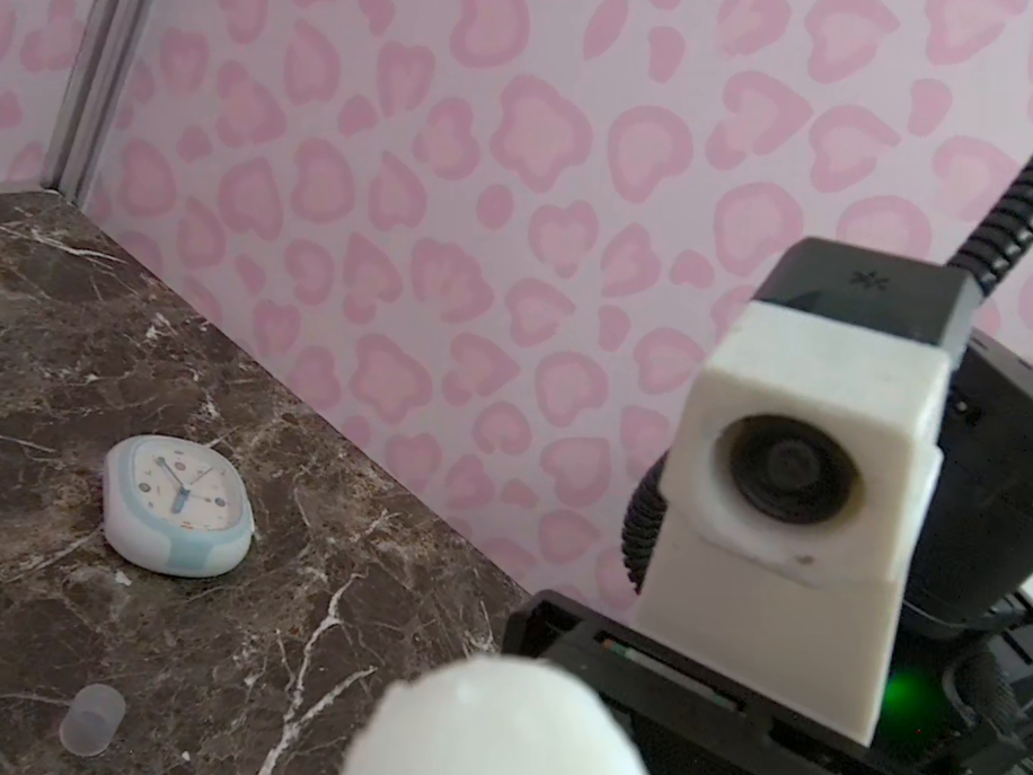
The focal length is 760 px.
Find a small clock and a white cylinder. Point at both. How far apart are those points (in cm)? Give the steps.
Small clock: at (174, 492), depth ≈ 50.3 cm
White cylinder: at (504, 746), depth ≈ 5.5 cm
Difference across the image ≈ 20.5 cm
Depth difference = 50.3 − 5.5 = 44.8 cm
Distance = √(difference across the image² + depth difference²) = √(20.5² + 44.8²) = 49.3 cm
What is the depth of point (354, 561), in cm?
62.1
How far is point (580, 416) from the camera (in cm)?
73.9
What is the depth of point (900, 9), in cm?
56.2
